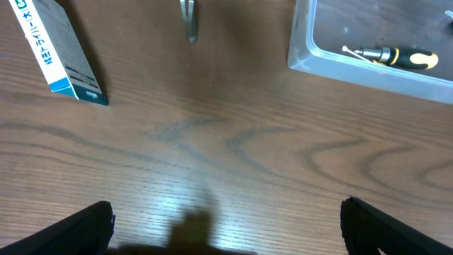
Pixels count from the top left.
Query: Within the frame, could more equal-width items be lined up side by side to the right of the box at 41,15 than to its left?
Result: Yes
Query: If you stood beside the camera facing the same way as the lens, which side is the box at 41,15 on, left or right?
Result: Left
